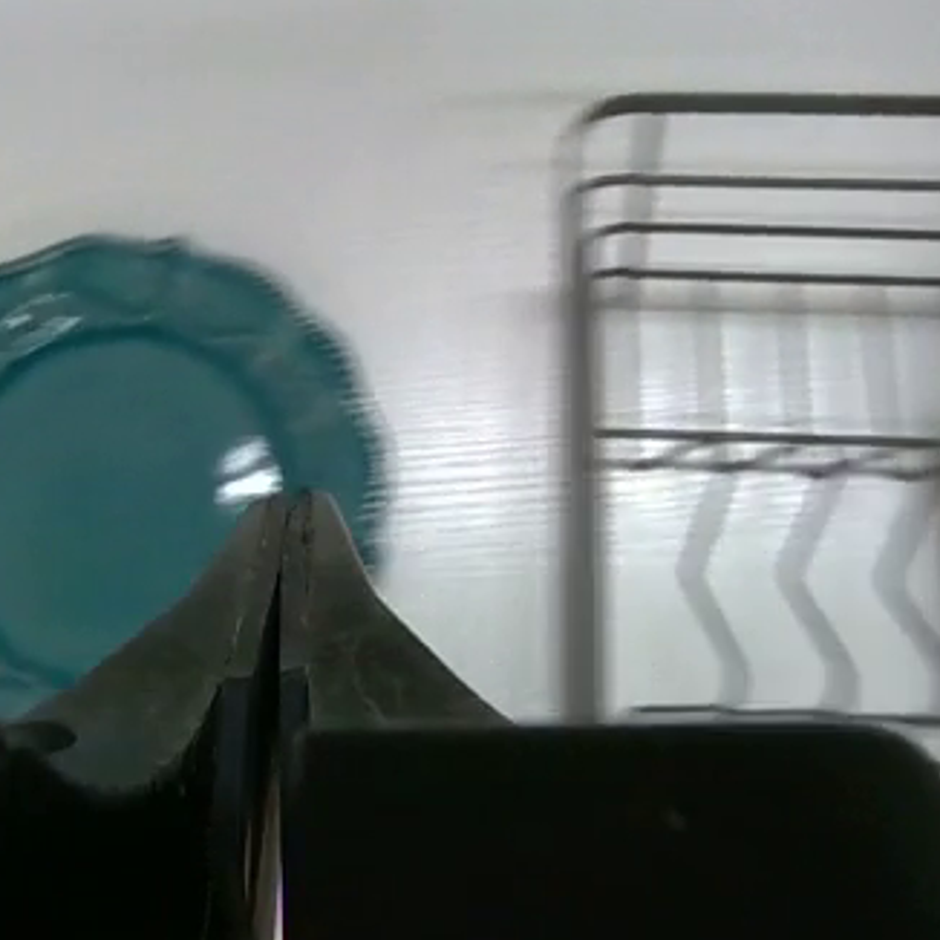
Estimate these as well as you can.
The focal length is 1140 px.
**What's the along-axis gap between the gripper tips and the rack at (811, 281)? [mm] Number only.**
226

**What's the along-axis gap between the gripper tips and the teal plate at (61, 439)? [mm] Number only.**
178

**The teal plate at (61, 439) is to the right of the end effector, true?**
no

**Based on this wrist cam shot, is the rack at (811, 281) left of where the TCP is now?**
no

